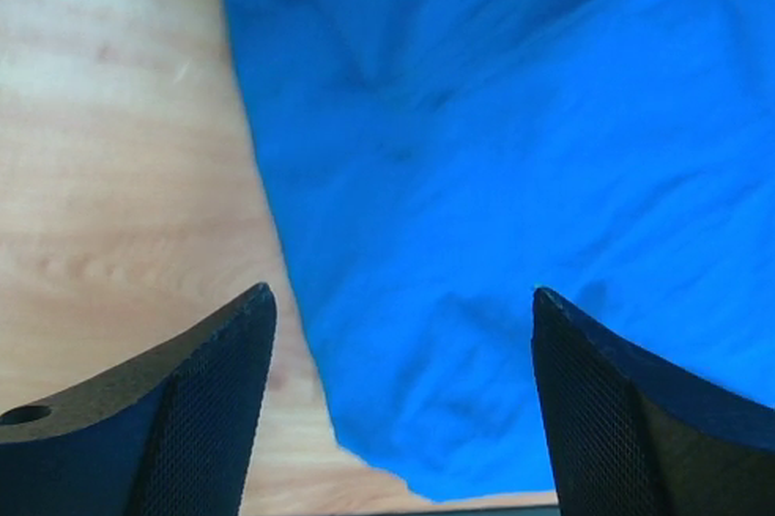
Forward distance along the gripper's pointing direction, fingertips to the blue cloth at 569,65 (cm)? Use a full sentence.
Answer: The blue cloth at 569,65 lies ahead of the gripper tips, along the gripper axis, by 10.1cm.
Is the blue cloth at 569,65 found on the right side of the jaws from the camera's view? (Y/N)
Answer: Y.
